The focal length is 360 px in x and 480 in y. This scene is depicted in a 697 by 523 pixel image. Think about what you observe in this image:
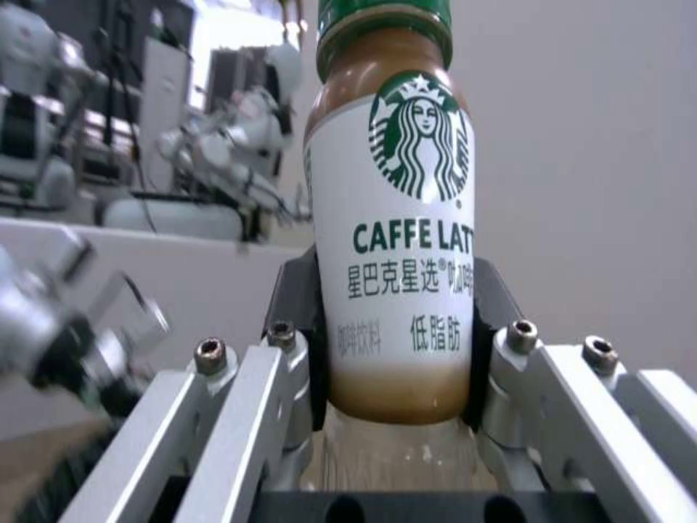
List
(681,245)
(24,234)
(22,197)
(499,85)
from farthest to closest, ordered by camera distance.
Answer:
(22,197) → (499,85) → (681,245) → (24,234)

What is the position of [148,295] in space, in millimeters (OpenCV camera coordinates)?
(-559, 77, 995)

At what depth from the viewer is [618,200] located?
1214 mm

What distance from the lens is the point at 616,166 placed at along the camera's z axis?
1.218 meters

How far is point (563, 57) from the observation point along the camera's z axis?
1332 mm

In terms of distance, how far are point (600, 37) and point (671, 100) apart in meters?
0.278

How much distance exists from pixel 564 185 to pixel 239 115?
132.9 cm

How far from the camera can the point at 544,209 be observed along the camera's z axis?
1.376 meters

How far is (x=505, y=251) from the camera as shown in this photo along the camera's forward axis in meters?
1.471

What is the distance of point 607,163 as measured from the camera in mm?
1238

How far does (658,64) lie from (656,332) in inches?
25.44

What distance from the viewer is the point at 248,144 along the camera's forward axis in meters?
1.367

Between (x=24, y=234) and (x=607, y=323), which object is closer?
(x=24, y=234)

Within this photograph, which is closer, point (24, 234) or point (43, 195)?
point (24, 234)

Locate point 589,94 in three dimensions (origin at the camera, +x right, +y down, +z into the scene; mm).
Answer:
(871, -444, 1275)

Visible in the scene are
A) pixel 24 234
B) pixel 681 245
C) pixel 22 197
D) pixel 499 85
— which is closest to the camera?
pixel 24 234

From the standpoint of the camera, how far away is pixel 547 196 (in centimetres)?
136.8

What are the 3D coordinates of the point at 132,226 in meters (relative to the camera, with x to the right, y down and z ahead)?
(-0.762, -0.084, 1.257)

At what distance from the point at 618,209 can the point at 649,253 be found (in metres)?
0.138

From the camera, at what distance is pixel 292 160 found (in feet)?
7.992

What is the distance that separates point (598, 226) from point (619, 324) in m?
0.259

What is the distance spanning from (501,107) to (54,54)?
9.408 feet
